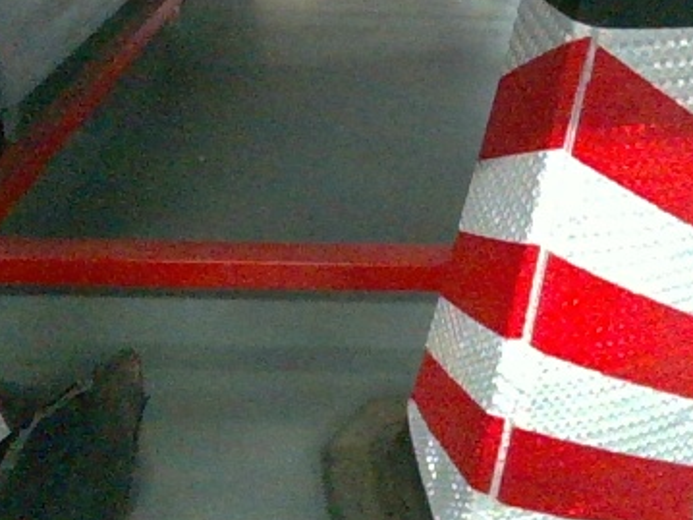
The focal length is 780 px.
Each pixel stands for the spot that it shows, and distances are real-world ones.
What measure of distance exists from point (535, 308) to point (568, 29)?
173 mm

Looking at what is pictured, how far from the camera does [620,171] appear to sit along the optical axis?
1.475ft

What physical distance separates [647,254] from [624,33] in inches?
5.60

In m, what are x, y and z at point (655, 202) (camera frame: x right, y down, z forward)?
(0.188, -0.035, 0.463)

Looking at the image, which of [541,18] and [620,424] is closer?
[541,18]

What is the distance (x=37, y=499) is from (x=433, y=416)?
0.59m

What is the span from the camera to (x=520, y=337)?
1.658 ft

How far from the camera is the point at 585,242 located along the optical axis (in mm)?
469

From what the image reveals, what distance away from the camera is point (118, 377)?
10.0 cm

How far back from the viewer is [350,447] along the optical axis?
0.81m

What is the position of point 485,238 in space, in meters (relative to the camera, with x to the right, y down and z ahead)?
(0.098, -0.015, 0.543)

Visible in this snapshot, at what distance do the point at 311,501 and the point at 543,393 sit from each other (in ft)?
1.14

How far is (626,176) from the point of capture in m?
0.45

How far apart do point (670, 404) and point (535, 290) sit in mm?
151

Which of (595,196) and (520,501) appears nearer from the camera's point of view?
(595,196)

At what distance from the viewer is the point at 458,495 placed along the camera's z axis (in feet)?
1.96

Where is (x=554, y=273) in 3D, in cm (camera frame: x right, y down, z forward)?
(12.9, 0.8, 47.8)

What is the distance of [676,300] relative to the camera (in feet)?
1.65

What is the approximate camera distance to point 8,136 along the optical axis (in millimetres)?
1392

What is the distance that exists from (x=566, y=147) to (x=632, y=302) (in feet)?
0.39

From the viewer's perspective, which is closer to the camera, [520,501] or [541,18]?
[541,18]
